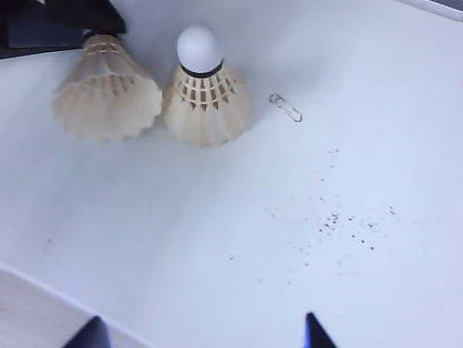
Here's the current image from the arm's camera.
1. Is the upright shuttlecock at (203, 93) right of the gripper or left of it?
left
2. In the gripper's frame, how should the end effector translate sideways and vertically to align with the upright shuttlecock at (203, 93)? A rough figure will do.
3 cm to the left; 6 cm down
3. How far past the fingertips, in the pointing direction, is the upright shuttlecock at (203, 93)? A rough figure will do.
approximately 21 cm
